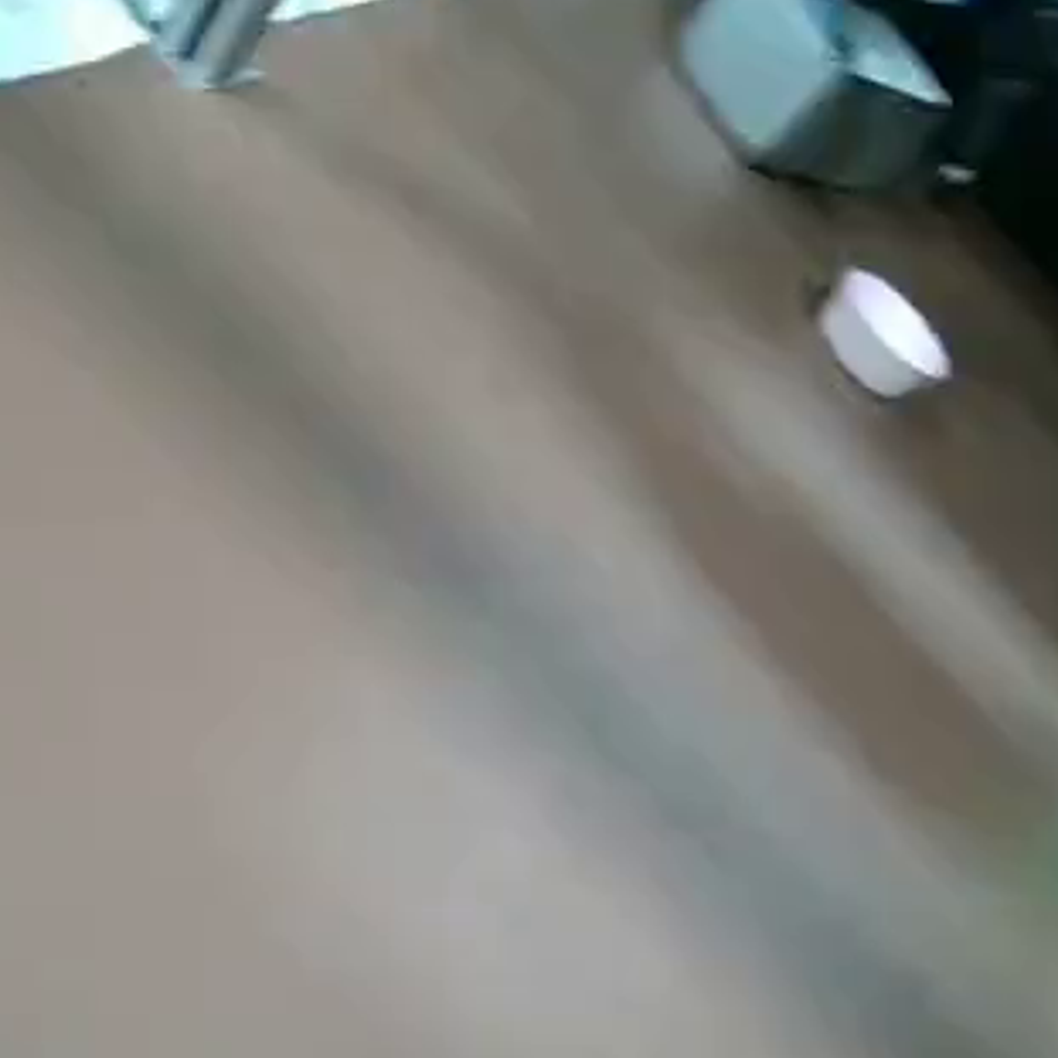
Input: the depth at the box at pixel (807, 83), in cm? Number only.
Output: 117.8
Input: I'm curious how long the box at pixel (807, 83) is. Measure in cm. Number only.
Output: 27.6
